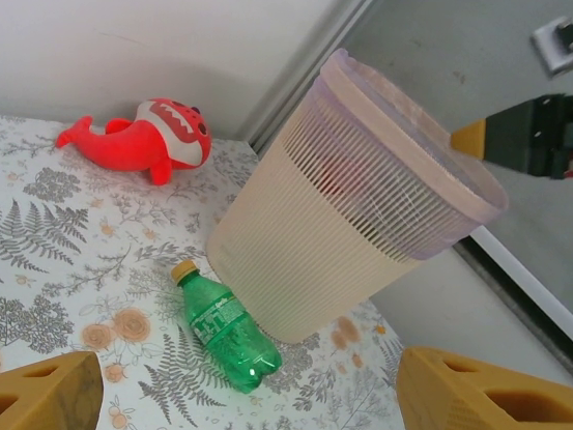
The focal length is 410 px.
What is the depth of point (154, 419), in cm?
37.6
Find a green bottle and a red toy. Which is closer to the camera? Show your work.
Green bottle: at (219, 318), depth ≈ 43.4 cm
Red toy: at (168, 137), depth ≈ 58.5 cm
Compare the depths: 43.4 < 58.5
Closer to the camera: green bottle
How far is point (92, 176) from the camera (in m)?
0.550
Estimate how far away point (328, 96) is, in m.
0.415
